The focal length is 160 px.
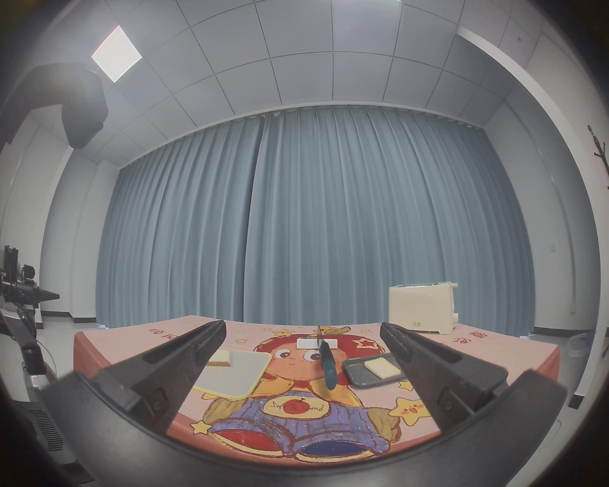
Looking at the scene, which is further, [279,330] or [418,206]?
[418,206]

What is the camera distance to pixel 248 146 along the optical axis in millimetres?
1502

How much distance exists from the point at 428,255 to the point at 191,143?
2.871 metres

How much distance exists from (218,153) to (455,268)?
2.506 meters

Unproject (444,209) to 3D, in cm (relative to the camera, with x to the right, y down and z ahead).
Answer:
(120.1, -30.0, 114.0)

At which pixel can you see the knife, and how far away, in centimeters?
(328,368), 22.6 centimeters

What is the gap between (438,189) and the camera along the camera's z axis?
1.182m

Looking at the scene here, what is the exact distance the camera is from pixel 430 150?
4.183 ft

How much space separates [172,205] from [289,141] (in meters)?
1.422

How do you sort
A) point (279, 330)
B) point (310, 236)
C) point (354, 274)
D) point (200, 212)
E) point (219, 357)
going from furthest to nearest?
1. point (200, 212)
2. point (310, 236)
3. point (354, 274)
4. point (279, 330)
5. point (219, 357)

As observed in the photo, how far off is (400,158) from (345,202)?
740 mm

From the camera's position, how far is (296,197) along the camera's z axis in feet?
4.280

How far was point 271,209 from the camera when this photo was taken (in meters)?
1.303

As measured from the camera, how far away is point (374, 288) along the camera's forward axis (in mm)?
1096

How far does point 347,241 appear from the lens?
1.185m

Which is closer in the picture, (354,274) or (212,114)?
(354,274)

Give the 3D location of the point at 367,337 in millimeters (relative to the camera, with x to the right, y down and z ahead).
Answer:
(203, 303, 476)

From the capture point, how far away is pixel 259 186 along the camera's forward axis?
1352mm
